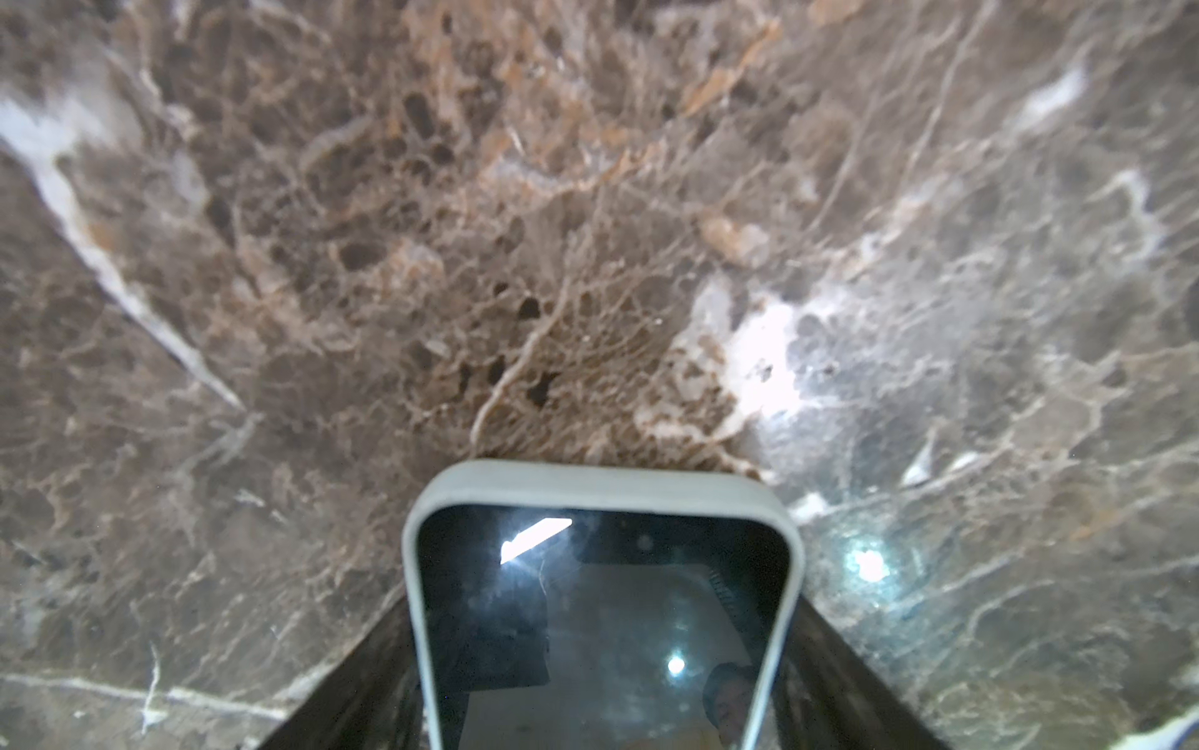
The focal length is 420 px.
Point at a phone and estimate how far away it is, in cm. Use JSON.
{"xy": [606, 589], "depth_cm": 8.0}
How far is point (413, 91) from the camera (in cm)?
6.2
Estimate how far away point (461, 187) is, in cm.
6.6
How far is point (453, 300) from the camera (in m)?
0.07
